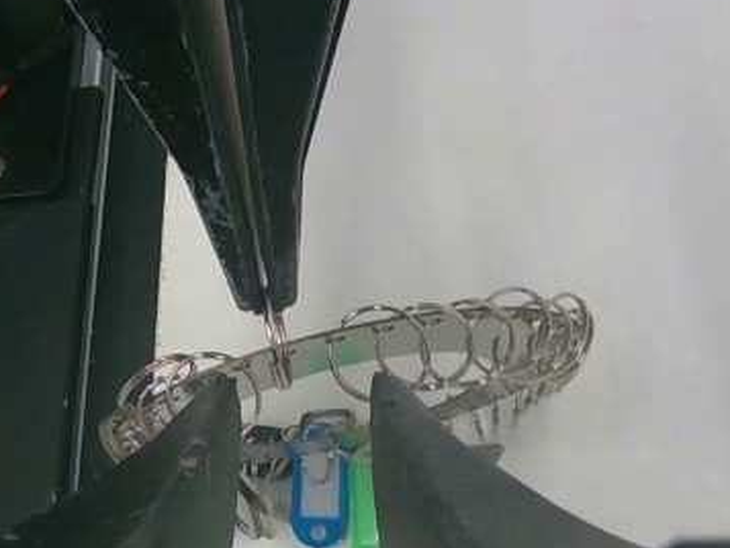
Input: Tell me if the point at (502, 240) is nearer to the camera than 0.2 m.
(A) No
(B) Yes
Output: (A)
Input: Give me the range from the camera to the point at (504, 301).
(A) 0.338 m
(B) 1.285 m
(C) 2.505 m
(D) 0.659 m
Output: (A)
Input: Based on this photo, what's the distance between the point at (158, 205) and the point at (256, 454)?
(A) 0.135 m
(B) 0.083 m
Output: (A)
